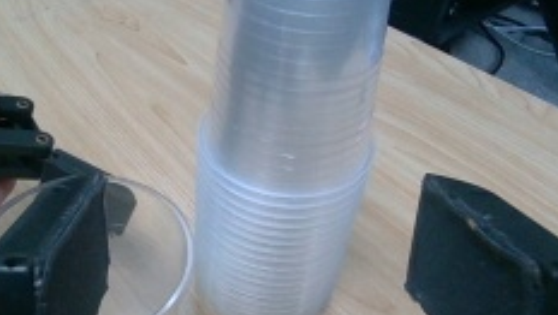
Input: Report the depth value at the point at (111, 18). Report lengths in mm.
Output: 473 millimeters
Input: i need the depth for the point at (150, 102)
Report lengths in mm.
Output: 379 millimeters
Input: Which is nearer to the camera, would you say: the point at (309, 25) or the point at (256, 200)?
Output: The point at (309, 25)
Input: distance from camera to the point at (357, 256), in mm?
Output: 290 millimeters
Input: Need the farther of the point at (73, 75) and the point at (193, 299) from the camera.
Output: The point at (73, 75)
